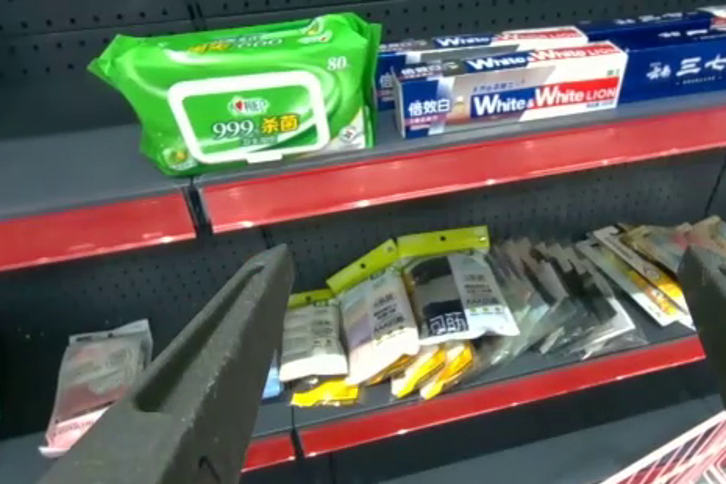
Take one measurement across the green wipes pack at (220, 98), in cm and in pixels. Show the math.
True span ≈ 18.6 cm
Opposite edges: (131, 107), (372, 83)
Span in pixels = sqrt((372 - 131)^2 + (107 - 83)^2) = 242 px
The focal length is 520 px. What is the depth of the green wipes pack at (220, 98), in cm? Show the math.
Distance from the camera = focal length * true span / span in pixels = 520 * 18.6 / 242 = 40.0 cm
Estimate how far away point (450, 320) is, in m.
0.724
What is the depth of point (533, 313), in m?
0.791
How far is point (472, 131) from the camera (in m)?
0.489
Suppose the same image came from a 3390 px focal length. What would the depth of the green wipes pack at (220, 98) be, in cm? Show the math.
Distance from the camera = focal length * true span / span in pixels = 3390 * 18.6 / 242 = 260.6 cm
